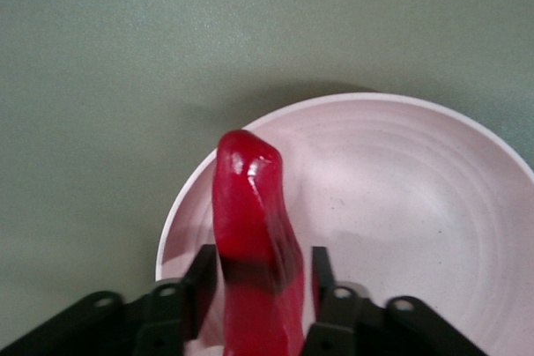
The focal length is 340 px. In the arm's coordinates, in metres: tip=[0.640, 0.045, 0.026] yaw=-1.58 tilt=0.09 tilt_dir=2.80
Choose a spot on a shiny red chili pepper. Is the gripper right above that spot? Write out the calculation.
Shiny red chili pepper: at (259, 250)
Where the gripper would land: (263, 277)
Offset right in the picture ≈ 0.002 m
Offset up in the picture ≈ 0.026 m
Picture right, in the arm's axes = (cos(yaw), sin(yaw)) = (cos(-1.58), sin(-1.58)) = (-0.009, -1.000)
Picture up, in the arm's axes = (-sin(yaw), cos(yaw)) = (1.000, -0.009)
Move = offset right × picture right + offset up × picture up = 0.002 × (-0.009, -1.000) + 0.026 × (1.000, -0.009) = (0.026, -0.002) m
Goal = tip + move = (0.640, 0.045) + (0.026, -0.002) = (0.666, 0.043) m
Distance to move = √(0.026² + (-0.002)²) = 0.026 m
Lined up (within 0.02 m)? 0.026 ≥ 0.02, so no
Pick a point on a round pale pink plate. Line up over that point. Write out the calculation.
Round pale pink plate: at (426, 208)
Where the gripper would land: (263, 277)
Offset right in the picture ≈ 0.085 m
Offset up in the picture ≈ 0.026 m
Picture right, in the arm's axes = (cos(yaw), sin(yaw)) = (cos(-1.58), sin(-1.58)) = (-0.009, -1.000)
Picture up, in the arm's axes = (-sin(yaw), cos(yaw)) = (1.000, -0.009)
Move = offset right × picture right + offset up × picture up = 0.085 × (-0.009, -1.000) + 0.026 × (1.000, -0.009) = (0.025, -0.085) m
Goal = tip + move = (0.640, 0.045) + (0.025, -0.085) = (0.665, -0.040) m
Distance to move = √(0.025² + (-0.085)²) = 0.089 m
Lined up already (within 0.02 m)? 0.089 ≥ 0.02, so no
